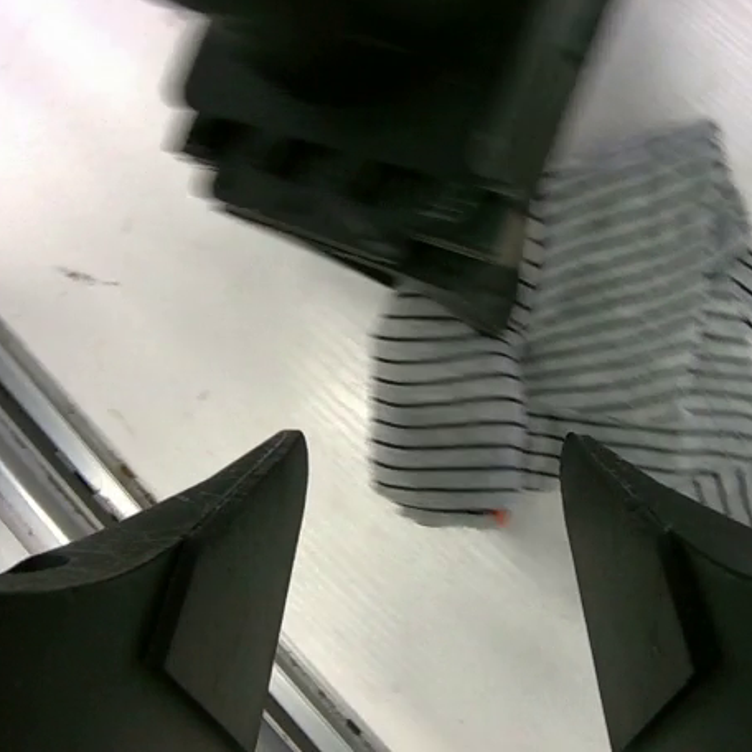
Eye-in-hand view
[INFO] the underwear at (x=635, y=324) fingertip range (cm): 8
